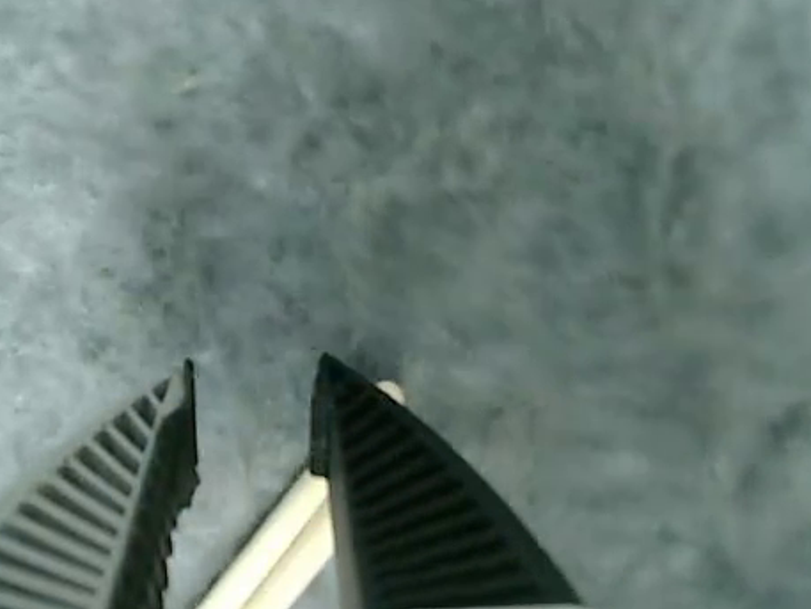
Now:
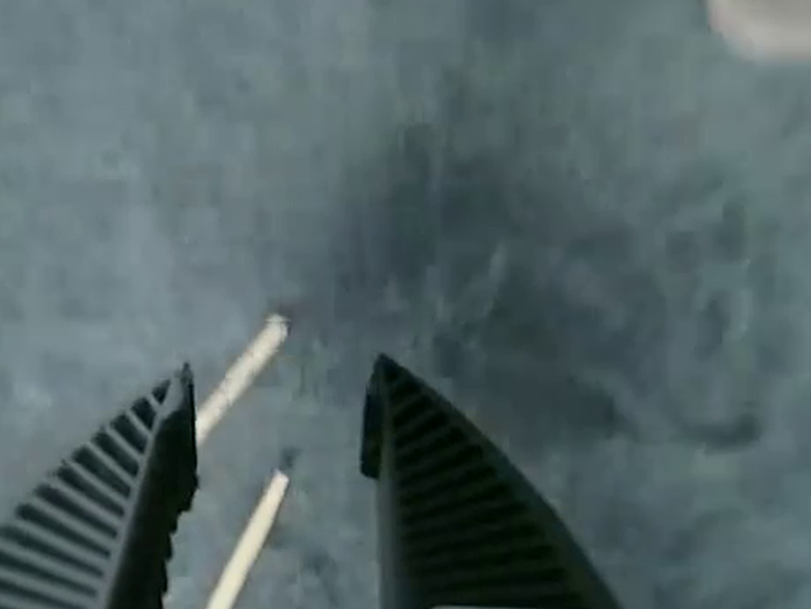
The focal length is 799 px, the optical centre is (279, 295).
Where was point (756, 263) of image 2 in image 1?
out of view
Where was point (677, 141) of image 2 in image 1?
out of view
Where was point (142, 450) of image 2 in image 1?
on the gripper
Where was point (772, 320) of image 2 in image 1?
out of view
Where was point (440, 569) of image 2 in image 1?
on the gripper
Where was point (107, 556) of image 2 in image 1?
on the gripper
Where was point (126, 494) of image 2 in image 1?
on the gripper
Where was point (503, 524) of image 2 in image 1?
on the gripper
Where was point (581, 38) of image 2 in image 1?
out of view
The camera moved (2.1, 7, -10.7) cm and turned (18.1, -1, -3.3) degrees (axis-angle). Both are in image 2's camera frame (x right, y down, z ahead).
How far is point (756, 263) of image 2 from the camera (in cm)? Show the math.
Same point in image 1: out of view, so can't triangulate
Estimated depth ~ 21.1 cm
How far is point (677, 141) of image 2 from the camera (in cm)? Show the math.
Same point in image 1: out of view, so can't triangulate
Estimated depth ~ 21.8 cm
